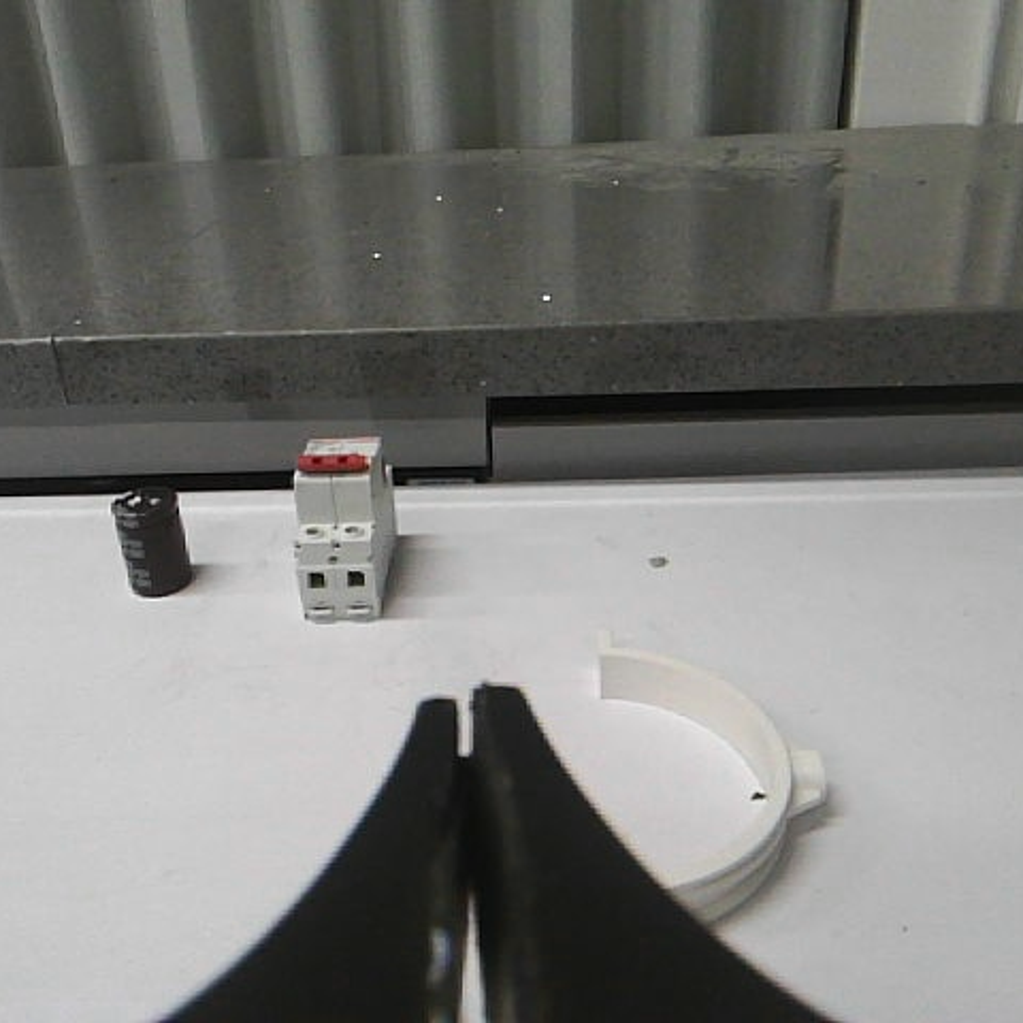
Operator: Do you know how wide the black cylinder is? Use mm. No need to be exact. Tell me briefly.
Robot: The span of the black cylinder from edge to edge is 28 millimetres.
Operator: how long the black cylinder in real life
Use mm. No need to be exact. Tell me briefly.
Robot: In real life, the black cylinder is about 52 millimetres long.
